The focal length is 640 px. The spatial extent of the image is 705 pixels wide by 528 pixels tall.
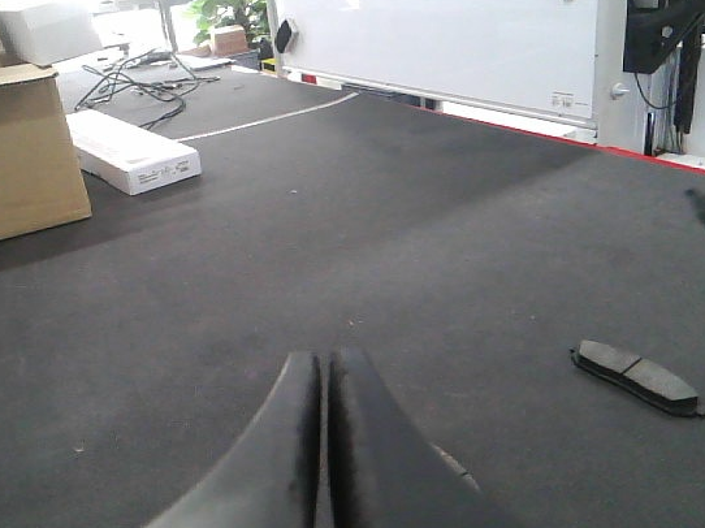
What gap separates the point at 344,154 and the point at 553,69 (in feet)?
1.327

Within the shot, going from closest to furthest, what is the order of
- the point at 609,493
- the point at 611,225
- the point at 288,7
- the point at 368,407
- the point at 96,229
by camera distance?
the point at 368,407
the point at 609,493
the point at 611,225
the point at 96,229
the point at 288,7

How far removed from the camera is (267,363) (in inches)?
24.56

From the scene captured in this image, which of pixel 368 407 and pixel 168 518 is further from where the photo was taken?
pixel 368 407

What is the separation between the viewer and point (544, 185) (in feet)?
3.195

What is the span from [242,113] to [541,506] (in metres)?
1.310

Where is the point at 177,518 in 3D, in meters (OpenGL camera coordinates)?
(-0.020, -0.029, -0.074)

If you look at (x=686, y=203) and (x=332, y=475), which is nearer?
(x=332, y=475)

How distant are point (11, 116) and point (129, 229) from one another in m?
0.229

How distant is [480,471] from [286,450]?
42.8cm

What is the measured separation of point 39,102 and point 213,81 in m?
1.146

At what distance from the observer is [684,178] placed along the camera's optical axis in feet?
3.104

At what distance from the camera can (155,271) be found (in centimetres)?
82.4

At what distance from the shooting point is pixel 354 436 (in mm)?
94

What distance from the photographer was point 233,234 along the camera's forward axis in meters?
0.907

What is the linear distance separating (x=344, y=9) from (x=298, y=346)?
1258mm

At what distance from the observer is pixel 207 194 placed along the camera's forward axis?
107.1 centimetres

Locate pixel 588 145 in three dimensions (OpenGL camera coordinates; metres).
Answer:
(0.404, 0.205, -1.117)

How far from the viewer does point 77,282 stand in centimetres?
81.6

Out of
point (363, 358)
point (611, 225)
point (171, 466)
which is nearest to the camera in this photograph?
point (363, 358)

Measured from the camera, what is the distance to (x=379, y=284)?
74.5 cm

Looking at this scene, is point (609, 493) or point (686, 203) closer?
point (609, 493)

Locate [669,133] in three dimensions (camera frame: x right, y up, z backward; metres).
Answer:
(0.587, 0.244, -1.220)
